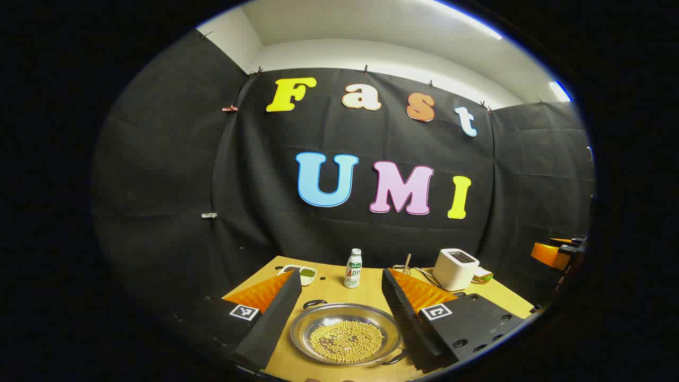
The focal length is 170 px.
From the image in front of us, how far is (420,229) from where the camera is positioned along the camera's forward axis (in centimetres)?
88.3

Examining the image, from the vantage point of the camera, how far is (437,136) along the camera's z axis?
2.866 feet

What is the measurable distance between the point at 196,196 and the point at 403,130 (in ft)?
4.12

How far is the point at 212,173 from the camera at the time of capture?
82.2 centimetres

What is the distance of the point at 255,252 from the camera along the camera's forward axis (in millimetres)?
848

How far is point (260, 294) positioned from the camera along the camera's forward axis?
9.5cm

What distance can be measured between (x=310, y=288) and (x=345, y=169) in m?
0.68

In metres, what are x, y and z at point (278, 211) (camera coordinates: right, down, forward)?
(-0.327, 0.113, 0.869)

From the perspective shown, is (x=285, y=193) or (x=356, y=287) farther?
(x=285, y=193)

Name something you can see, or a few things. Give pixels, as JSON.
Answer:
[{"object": "pot", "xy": [345, 334]}]

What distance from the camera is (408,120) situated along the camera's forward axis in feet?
2.92

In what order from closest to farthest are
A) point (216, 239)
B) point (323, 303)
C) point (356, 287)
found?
point (323, 303), point (356, 287), point (216, 239)

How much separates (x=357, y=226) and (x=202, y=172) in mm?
951

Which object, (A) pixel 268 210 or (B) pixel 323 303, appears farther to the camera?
(A) pixel 268 210

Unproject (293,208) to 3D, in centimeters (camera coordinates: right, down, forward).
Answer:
(-24.4, 9.0, 87.6)

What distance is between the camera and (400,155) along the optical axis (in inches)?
34.89

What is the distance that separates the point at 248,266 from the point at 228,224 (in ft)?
1.02

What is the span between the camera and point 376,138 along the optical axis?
898 millimetres
